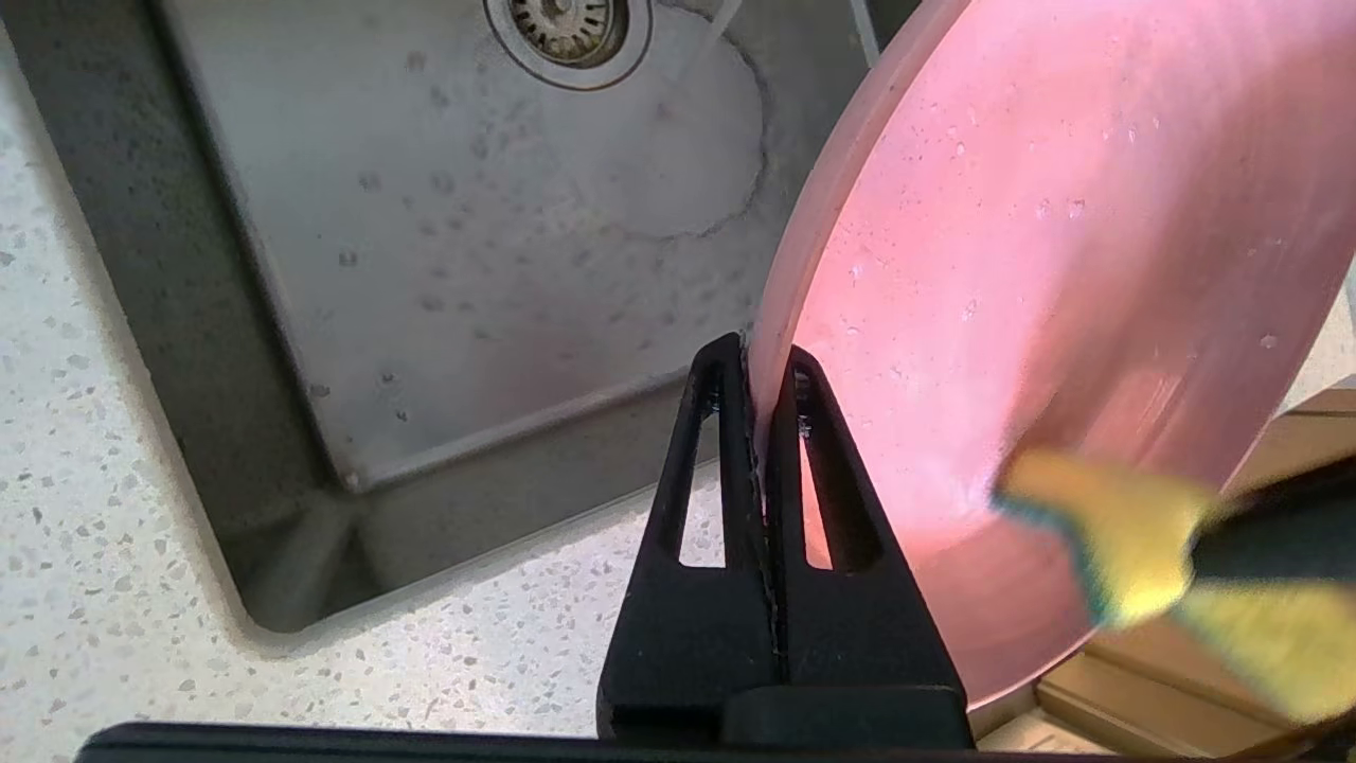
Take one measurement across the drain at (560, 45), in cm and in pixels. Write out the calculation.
Actual size ≈ 10.9 cm
Endpoints: (502, 45), (647, 45)
Apparent size = 647 - 502 = 145 px
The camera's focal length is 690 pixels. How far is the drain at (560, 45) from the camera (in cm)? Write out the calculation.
Distance from the camera = focal length · actual size / apparent size = 690 · 10.9 / 145 = 51.9 cm
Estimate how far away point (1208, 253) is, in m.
0.191
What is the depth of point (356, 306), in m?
0.427
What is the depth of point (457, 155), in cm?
46.2
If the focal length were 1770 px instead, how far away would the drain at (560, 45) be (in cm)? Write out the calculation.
Distance from the camera = focal length · actual size / apparent size = 1770 · 10.9 / 145 = 133.1 cm
